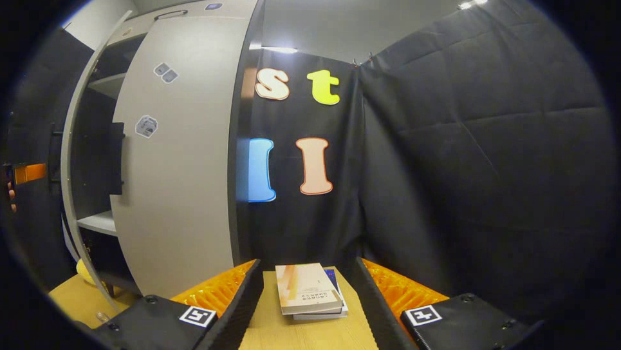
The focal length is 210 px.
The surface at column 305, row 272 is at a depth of 64.8 cm.
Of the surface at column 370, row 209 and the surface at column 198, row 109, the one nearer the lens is the surface at column 198, row 109.
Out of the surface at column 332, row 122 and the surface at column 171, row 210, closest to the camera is the surface at column 171, row 210.
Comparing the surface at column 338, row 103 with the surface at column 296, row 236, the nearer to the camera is the surface at column 296, row 236.
